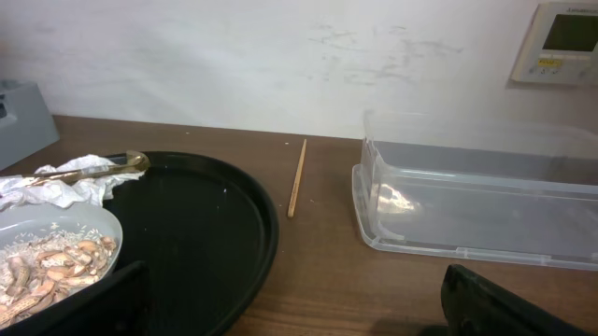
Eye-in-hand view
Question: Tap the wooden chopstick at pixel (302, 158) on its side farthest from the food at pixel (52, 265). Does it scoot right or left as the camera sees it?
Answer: left

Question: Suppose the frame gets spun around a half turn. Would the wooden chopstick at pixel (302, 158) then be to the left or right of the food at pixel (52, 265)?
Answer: left

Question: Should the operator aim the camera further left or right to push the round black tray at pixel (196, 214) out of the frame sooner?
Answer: right

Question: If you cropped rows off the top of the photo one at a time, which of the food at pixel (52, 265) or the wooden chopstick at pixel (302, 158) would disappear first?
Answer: the wooden chopstick

